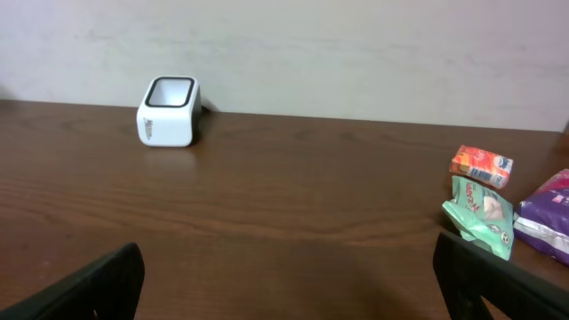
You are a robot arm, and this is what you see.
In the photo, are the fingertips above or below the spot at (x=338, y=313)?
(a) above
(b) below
(a)
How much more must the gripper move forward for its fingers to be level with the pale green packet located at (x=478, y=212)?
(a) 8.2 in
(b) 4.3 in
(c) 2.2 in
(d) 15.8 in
(a)
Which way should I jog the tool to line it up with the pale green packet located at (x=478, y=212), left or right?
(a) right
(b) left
(a)
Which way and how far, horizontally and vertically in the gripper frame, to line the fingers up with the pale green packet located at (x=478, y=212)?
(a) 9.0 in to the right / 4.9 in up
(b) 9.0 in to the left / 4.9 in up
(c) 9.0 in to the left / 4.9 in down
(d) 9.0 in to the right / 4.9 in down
(d)
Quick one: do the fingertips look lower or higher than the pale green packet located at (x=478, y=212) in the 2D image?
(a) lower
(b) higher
(a)
